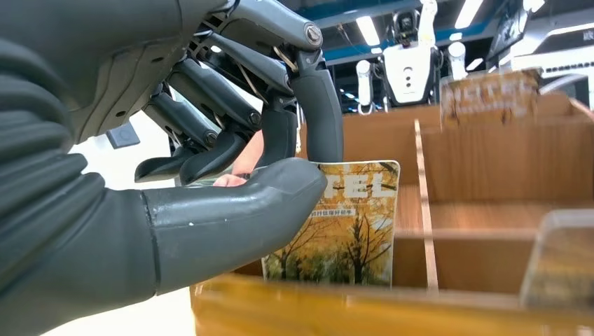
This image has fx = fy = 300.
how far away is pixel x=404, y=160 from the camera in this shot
Roughly 10.1 inches
